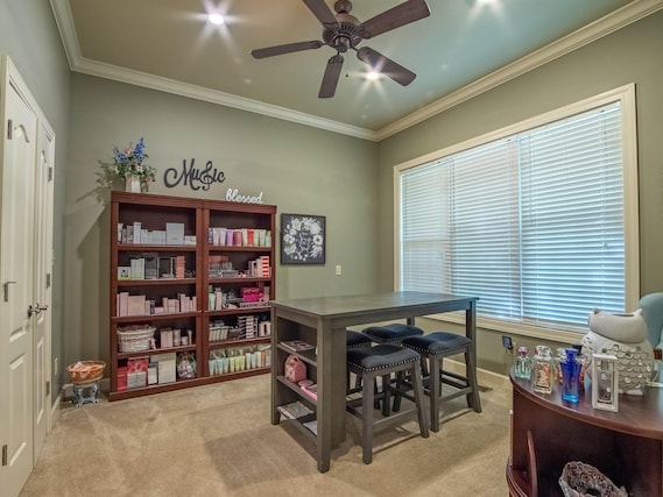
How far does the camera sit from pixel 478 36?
9.39 feet

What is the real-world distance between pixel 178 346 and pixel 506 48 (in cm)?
411

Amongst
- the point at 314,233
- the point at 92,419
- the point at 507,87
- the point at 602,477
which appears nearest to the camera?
the point at 602,477

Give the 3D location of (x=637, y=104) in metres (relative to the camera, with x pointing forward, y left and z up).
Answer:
(2.52, -2.25, 1.06)

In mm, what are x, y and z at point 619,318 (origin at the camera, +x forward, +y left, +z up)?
(1311, -1100, -267)

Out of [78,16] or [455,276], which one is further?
[455,276]

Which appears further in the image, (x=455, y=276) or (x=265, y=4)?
(x=455, y=276)

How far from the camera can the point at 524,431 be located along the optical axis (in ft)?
4.88

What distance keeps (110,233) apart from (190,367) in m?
1.52

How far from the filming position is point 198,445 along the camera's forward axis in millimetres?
2369

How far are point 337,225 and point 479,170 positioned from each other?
1.94 m

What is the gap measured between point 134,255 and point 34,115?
1.61m

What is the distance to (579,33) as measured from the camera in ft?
9.11

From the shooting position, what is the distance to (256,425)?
2.65 meters

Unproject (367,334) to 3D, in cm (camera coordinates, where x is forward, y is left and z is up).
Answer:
(318, -33, -79)

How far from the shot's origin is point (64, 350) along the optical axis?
3171 mm

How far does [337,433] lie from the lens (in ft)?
7.37

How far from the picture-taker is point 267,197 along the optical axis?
426cm

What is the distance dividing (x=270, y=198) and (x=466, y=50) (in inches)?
101

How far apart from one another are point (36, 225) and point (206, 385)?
2071 mm

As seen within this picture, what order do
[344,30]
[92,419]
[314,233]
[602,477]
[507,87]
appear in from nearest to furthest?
1. [602,477]
2. [344,30]
3. [92,419]
4. [507,87]
5. [314,233]

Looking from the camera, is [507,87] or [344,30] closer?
[344,30]

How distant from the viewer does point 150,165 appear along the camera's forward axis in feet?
11.8
